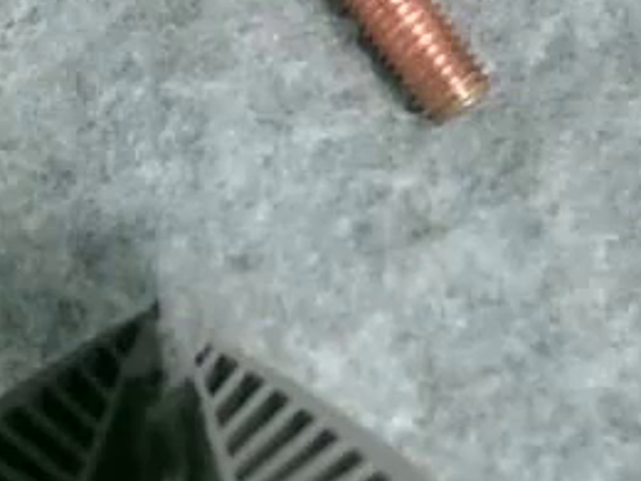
Query: Taking depth into account, what's the distance between the surface at x=82, y=329 and the surface at x=479, y=159 (inches)? Number only.
Result: 2.1
Query: Calculate the distance from the surface at x=255, y=77 to the surface at x=501, y=255. [inches] Number only.
Result: 1.4
Query: Distance of the surface at x=366, y=1 relative to the surface at x=119, y=442 (inches)? Number only.
Result: 2.3
Query: When you look at this photo, can you tell me which of the two, the surface at x=479, y=159 or the surface at x=119, y=442, is positioned farther away from the camera that took it?
Result: surface at x=479, y=159
Query: distance from camera to the surface at x=501, y=255 (inches)? Number only.
Result: 5.3
Query: How far from the camera would you say the surface at x=82, y=329 is (inches)? Number only.
Result: 5.3
